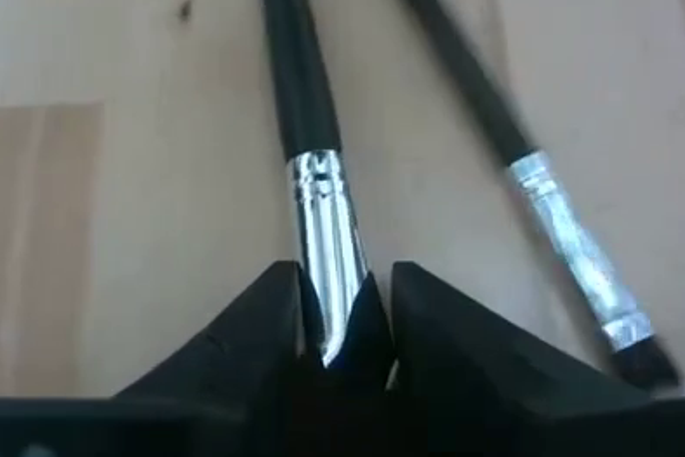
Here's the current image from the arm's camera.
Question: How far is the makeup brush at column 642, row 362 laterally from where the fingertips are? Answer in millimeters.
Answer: Around 55 mm right.

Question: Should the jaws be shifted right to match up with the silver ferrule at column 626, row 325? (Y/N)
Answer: Y

